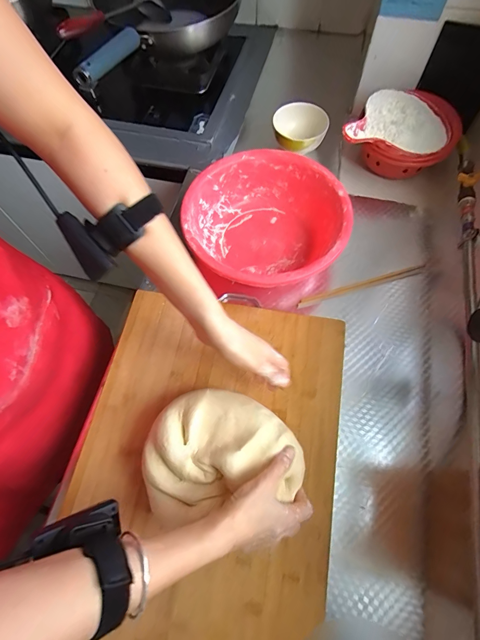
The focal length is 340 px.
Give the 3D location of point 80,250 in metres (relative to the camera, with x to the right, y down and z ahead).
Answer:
(-0.158, -0.069, 0.341)

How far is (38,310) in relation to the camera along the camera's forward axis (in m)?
0.439

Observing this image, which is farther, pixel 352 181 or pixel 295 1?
pixel 295 1

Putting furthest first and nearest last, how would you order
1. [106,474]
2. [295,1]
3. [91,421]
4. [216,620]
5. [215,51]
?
[295,1] > [215,51] > [91,421] > [106,474] > [216,620]

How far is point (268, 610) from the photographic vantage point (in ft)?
1.312

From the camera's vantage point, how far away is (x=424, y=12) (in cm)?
62.5

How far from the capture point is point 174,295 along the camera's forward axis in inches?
13.77

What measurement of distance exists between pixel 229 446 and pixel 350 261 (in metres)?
0.406

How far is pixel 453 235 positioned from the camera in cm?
68.3

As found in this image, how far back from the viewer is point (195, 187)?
58.5 centimetres

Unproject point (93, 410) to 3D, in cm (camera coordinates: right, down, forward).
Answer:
(-21.9, 13.5, 51.4)

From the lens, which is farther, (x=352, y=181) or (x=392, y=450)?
(x=352, y=181)

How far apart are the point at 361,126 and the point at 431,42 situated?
22.3cm

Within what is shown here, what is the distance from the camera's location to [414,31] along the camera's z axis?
2.150 ft

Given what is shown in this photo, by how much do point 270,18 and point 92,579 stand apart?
127.8 centimetres

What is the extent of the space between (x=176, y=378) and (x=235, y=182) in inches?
14.69

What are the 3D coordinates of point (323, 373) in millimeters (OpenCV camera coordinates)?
(124, 79, 511)

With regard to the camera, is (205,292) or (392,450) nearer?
(205,292)

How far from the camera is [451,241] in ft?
2.269

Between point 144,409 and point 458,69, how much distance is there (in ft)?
2.860

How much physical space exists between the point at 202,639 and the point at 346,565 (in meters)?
0.190

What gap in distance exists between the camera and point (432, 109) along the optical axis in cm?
69.2

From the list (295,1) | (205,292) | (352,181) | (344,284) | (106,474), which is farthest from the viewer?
(295,1)
